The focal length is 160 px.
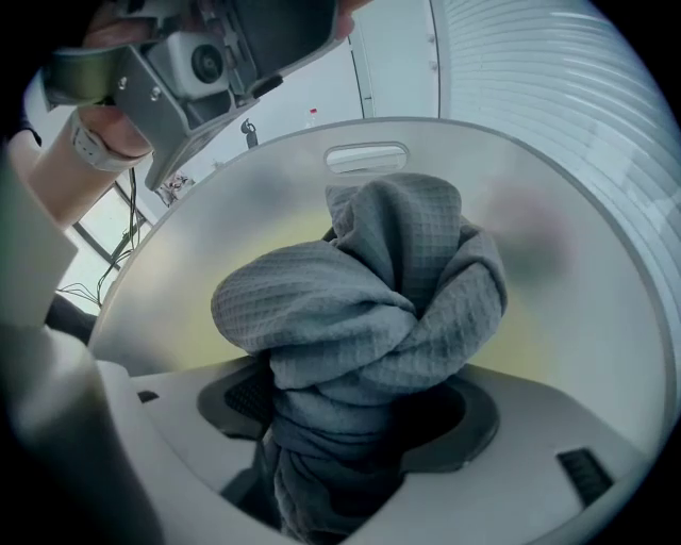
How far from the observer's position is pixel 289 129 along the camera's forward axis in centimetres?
170.1

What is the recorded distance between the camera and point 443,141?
0.41 m

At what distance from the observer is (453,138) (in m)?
0.38

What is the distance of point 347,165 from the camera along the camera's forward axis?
653 millimetres

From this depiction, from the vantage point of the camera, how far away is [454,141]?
0.38 meters

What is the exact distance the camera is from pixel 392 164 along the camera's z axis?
0.67m

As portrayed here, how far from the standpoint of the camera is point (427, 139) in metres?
0.47
